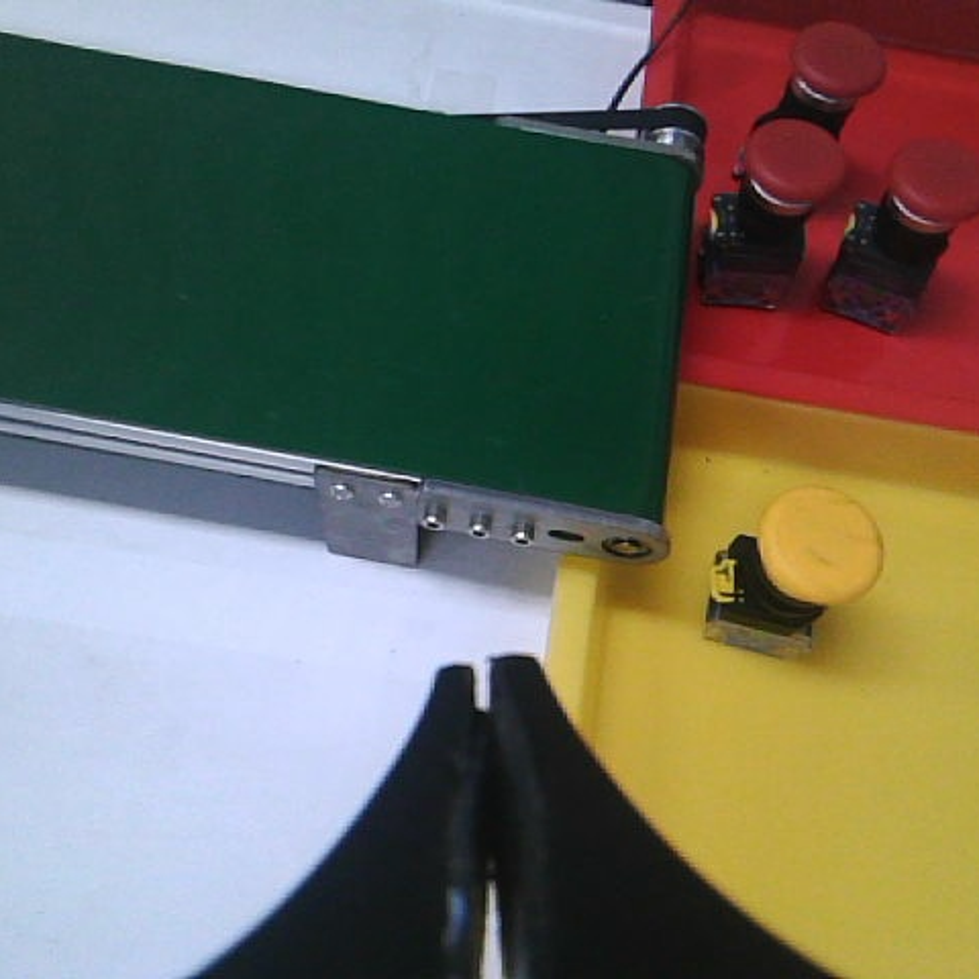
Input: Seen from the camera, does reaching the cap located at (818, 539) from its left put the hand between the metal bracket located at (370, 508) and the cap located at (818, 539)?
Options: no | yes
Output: yes
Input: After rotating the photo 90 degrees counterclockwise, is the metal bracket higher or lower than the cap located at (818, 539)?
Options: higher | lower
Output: lower
